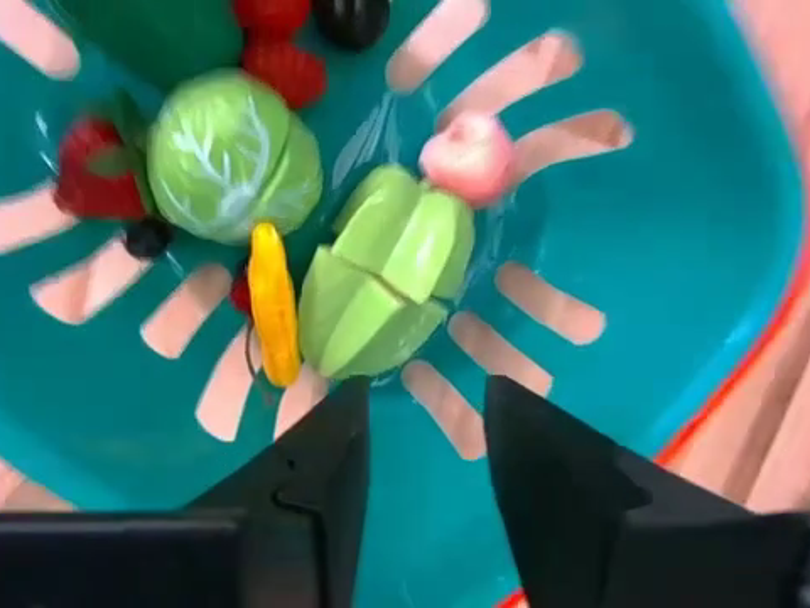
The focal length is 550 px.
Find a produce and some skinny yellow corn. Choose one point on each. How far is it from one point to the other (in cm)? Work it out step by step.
Produce: pixel (409, 245), depth ≈ 16.4 cm
Skinny yellow corn: pixel (274, 304), depth ≈ 16.7 cm
Offset in the image plane ≈ 4.5 cm
Depth offset = 16.7 − 16.4 = 0.3 cm
Straight-line distance = √(offset in the image plane² + depth offset²) = √(4.5² + 0.3²) = 4.5 cm
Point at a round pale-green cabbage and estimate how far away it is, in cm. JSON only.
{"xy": [233, 156], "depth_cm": 14.6}
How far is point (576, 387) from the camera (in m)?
0.173
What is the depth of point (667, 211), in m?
0.159
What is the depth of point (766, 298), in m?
0.135
